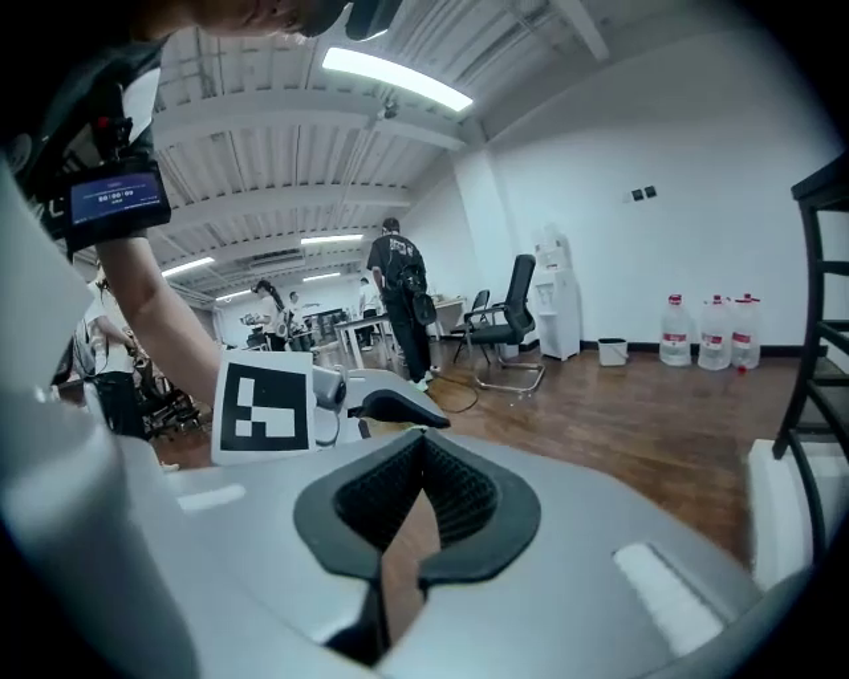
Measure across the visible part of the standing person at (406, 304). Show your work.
Physical size ≈ 39.0 cm
Opposite edges: (387, 312), (429, 296)
Size in the image = √((429 - 387)² + (312 - 296)²) = 45 px
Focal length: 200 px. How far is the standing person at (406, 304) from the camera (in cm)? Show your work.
Depth = focal length · physical size / size in the image = 200 · 39.0 / 45 = 173.3 cm
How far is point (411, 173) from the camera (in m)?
2.621
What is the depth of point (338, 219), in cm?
347.9
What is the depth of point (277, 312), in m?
2.096
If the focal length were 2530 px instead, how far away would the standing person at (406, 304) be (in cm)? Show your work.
Depth = focal length · physical size / size in the image = 2530 · 39.0 / 45 = 2192.7 cm
